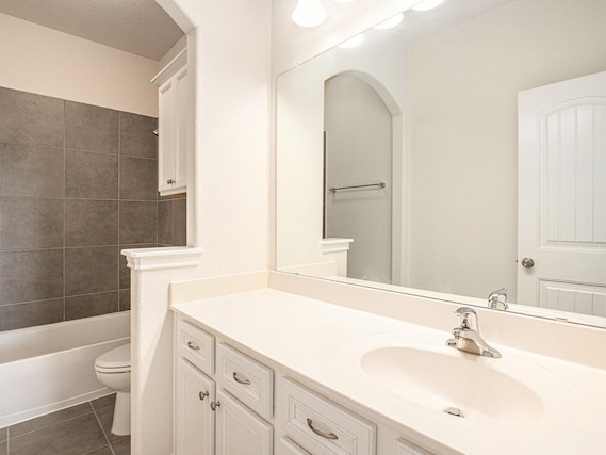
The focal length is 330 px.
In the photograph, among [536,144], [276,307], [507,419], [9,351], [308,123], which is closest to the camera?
[507,419]

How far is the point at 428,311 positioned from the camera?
1.20 metres

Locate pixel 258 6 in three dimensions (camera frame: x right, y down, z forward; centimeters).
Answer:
(-25, -124, 186)

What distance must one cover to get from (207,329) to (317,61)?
1394mm

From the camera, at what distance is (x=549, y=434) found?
594 mm

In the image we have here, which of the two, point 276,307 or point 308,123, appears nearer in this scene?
point 276,307

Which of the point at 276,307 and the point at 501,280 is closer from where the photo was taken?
the point at 501,280

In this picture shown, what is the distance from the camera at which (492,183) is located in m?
1.12

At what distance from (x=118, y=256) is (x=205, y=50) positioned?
82.3 inches

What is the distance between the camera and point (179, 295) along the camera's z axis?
155cm

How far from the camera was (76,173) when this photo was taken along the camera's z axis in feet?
9.00

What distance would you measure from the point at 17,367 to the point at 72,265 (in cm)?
89

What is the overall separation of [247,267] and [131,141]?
201 centimetres

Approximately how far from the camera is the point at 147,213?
315 centimetres

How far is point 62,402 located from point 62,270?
1.01 metres

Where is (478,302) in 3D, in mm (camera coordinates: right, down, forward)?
(602, 256, 1125)

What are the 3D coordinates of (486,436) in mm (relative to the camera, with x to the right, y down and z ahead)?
(323, 368, 579)

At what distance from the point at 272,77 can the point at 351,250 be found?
1.13 meters

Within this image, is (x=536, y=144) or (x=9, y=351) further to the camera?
(x=9, y=351)

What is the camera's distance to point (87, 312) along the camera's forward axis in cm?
280

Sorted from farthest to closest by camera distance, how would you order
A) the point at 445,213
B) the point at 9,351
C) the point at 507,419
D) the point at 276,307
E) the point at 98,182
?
the point at 98,182
the point at 9,351
the point at 276,307
the point at 445,213
the point at 507,419

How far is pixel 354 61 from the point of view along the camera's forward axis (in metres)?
1.58

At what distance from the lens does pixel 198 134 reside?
1614mm
